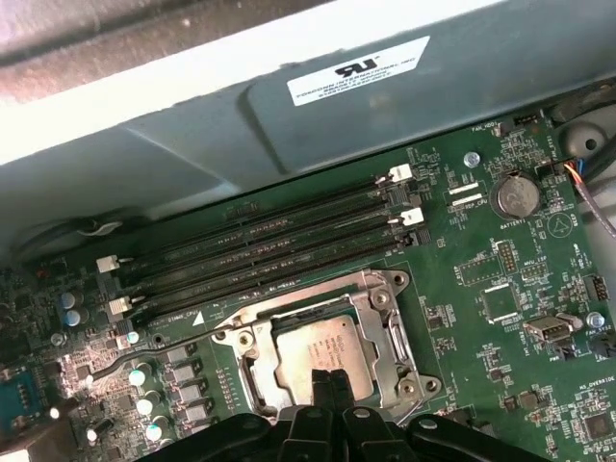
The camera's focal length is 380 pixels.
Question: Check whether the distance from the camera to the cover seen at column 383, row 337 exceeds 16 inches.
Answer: No

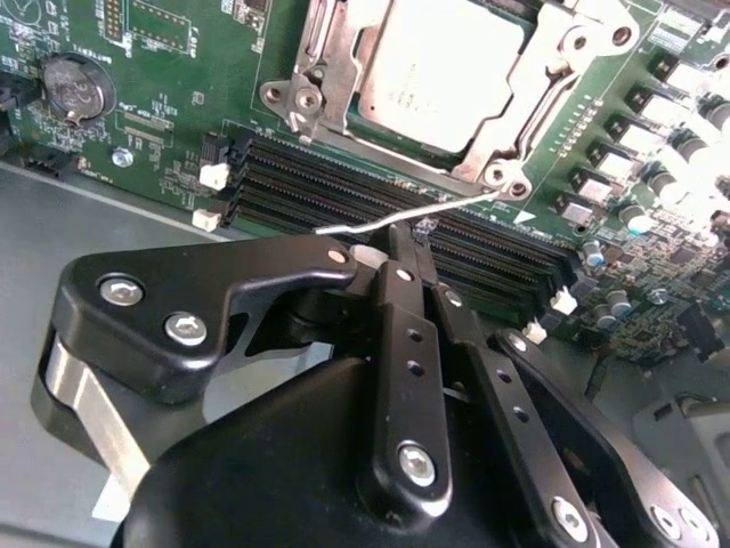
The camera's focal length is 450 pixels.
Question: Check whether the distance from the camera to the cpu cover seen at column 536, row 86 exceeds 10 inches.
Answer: No

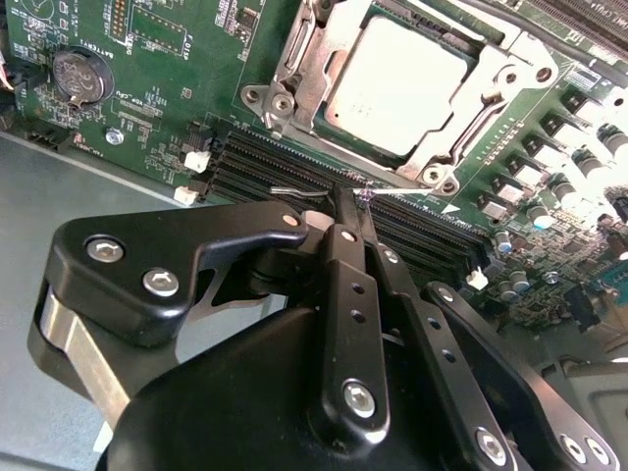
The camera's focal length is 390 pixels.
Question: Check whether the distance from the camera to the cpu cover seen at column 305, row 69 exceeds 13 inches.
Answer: No

